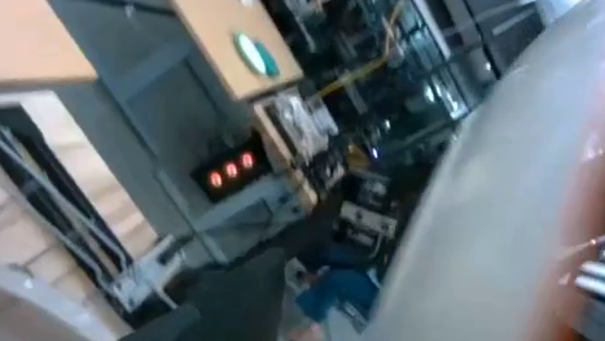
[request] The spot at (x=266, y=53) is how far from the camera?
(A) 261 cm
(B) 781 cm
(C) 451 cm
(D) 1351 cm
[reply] (A)
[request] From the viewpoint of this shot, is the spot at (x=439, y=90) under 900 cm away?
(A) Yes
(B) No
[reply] (A)
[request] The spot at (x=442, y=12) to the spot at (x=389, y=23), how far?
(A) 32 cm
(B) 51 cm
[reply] (B)
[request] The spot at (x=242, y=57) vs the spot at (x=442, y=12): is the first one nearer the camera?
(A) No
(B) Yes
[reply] (B)
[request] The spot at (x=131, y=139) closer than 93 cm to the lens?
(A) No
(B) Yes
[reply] (A)
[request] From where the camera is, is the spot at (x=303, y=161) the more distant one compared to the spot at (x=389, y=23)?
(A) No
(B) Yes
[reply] (A)
